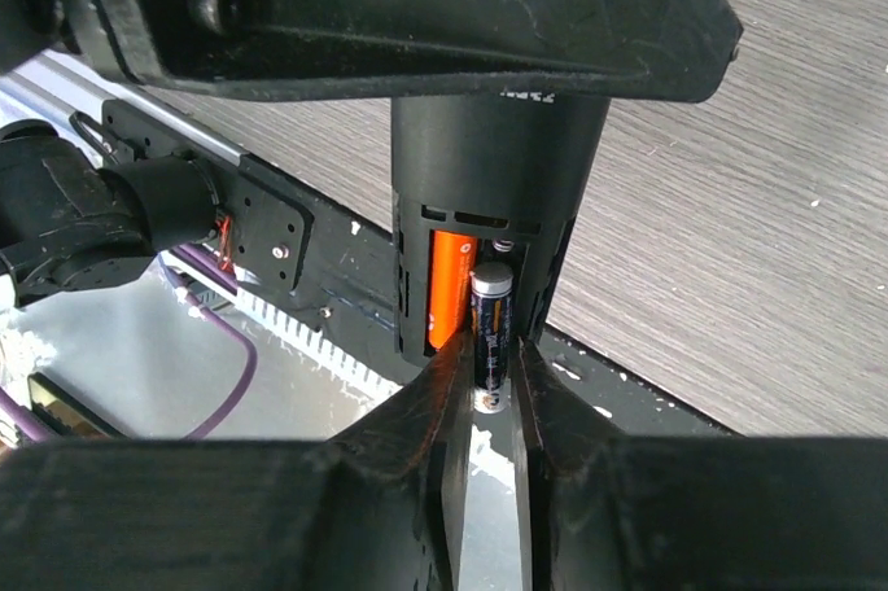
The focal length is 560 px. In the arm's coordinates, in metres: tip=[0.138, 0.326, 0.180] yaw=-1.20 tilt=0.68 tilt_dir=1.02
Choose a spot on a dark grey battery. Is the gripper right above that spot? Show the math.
Dark grey battery: at (493, 276)
Where the gripper would land: (637, 212)
Error right in the image ≈ 0.008 m (as if seen from straight overhead; perspective puts the point's pixel left of the landing spot)
Error up in the image ≈ 0.026 m (as if seen from straight overhead; perspective puts the point's pixel below the landing spot)
Image right, in the arm's axes = (cos(yaw), sin(yaw)) = (cos(-1.20), sin(-1.20)) = (0.362, -0.932)
Image up, in the arm's axes = (-sin(yaw), cos(yaw)) = (0.932, 0.362)
Move = error right × image right + error up × image up = 0.008 × (0.362, -0.932) + 0.026 × (0.932, 0.362) = (0.027, 0.002) m
Target = tip + move = (0.138, 0.326) + (0.027, 0.002) = (0.165, 0.328) m
Length of the move = √(0.027² + 0.002²) = 0.027 m
Lined up (within 0.02 m)? 0.027 ≥ 0.02, so no
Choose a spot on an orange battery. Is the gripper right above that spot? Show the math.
Orange battery: at (455, 246)
Where the gripper would land: (637, 212)
Error right in the image ≈ 0.001 m
Error up in the image ≈ 0.033 m (as if seen from straight overhead; perspective puts the point's pixel below the landing spot)
Image right, in the arm's axes = (cos(yaw), sin(yaw)) = (cos(-1.20), sin(-1.20)) = (0.362, -0.932)
Image up, in the arm's axes = (-sin(yaw), cos(yaw)) = (0.932, 0.362)
Move = error right × image right + error up × image up = 0.001 × (0.362, -0.932) + 0.033 × (0.932, 0.362) = (0.031, 0.011) m
Target = tip + move = (0.138, 0.326) + (0.031, 0.011) = (0.169, 0.337) m
Length of the move = √(0.031² + 0.011²) = 0.033 m
Lined up (within 0.02 m)? 0.033 ≥ 0.02, so no
